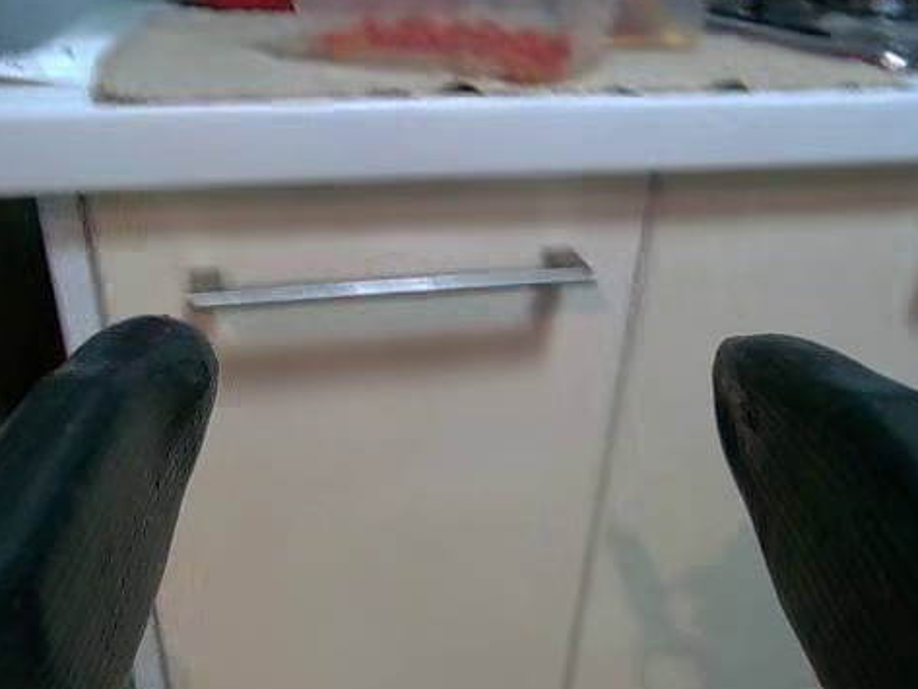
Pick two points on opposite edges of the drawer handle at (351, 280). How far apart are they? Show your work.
Physical size ≈ 21.4 cm
Edge pixels: (188, 290), (591, 267)
Apparent size = √((591 - 188)² + (290 - 267)²) = 404 px
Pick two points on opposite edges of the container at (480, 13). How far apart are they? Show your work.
Physical size ≈ 17.2 cm
Edge pixels: (295, 5), (611, 20)
Apparent size = √((611 - 295)² + (20 - 5)²) = 316 px
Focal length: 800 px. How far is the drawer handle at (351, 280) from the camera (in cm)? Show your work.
Depth = focal length × physical size / apparent size = 800 × 21.4 / 404 = 42.4 cm
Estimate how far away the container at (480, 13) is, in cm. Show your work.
Depth = focal length × physical size / apparent size = 800 × 17.2 / 316 = 43.5 cm
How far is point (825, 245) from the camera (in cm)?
46.8
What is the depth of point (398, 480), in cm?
48.9
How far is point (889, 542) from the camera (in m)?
0.067
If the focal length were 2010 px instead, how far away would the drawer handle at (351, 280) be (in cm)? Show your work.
Depth = focal length × physical size / apparent size = 2010 × 21.4 / 404 = 106.5 cm
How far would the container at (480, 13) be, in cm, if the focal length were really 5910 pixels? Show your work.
Depth = focal length × physical size / apparent size = 5910 × 17.2 / 316 = 321.7 cm
